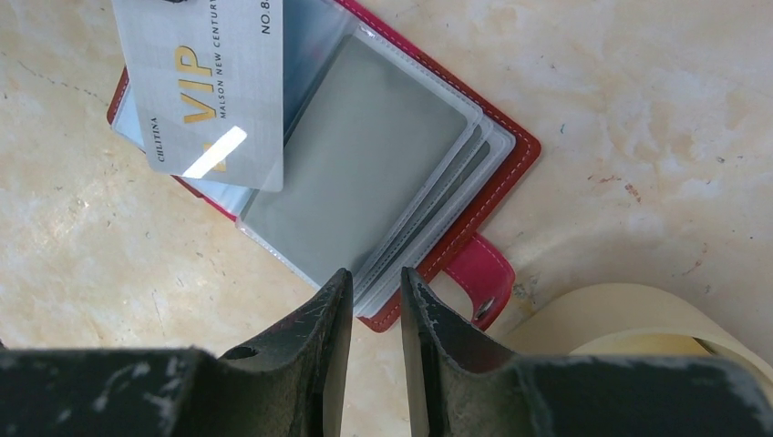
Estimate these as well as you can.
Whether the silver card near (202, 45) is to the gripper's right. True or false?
false
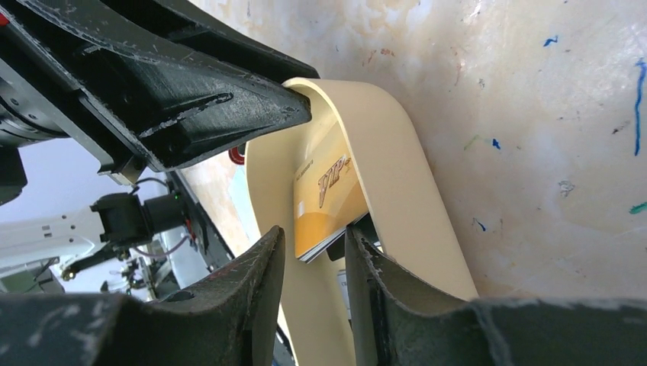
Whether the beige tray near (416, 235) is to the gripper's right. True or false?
true
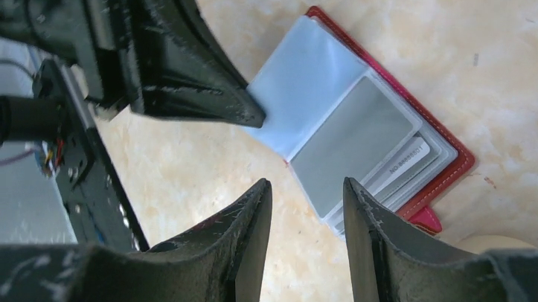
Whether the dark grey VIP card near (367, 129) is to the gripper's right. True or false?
true
